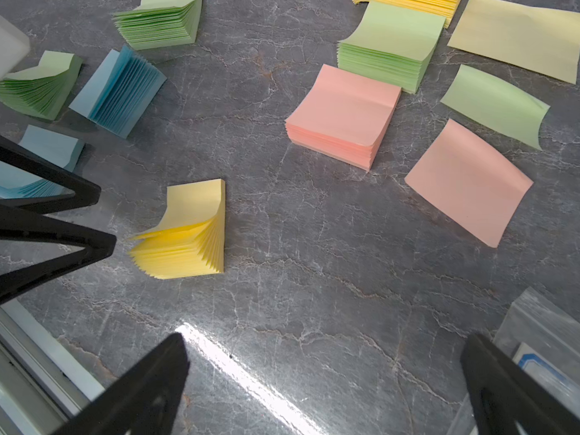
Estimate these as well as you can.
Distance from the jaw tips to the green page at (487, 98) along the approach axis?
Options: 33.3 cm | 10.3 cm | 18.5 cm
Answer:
18.5 cm
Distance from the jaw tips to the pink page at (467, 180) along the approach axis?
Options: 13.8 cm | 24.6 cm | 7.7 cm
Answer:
13.8 cm
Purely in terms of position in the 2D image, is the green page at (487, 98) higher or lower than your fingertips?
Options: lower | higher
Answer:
higher
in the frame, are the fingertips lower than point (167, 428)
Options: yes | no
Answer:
no
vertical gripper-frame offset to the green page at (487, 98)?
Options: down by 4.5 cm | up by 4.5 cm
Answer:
up by 4.5 cm
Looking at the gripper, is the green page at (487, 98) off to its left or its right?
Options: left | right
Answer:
right
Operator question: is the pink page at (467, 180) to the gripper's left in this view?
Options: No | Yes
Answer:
No
